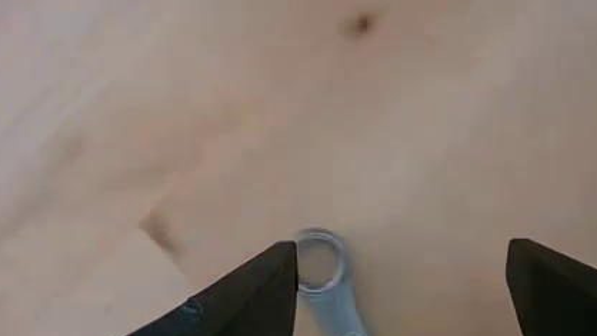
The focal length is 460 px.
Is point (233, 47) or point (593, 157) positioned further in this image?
point (233, 47)

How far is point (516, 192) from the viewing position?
5.36 inches

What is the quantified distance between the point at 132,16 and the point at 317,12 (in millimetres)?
63

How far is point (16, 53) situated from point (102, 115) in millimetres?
38

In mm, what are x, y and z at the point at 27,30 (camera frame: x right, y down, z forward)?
(-90, -46, 170)

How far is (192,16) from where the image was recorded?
164 millimetres

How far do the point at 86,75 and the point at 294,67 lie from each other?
0.226 feet

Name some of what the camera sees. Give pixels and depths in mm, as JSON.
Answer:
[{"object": "silver wrench", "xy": [343, 328], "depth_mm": 133}]

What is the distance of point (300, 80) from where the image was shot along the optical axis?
154 mm

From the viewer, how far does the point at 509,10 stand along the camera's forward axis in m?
0.151

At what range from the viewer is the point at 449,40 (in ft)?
0.496

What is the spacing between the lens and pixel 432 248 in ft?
0.444

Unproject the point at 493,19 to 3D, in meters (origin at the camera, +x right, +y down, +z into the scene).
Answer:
(0.066, -0.051, 0.151)

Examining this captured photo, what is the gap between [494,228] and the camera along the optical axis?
0.441 ft

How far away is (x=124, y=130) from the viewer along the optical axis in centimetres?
15.6

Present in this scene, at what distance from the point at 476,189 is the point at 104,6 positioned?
0.139m
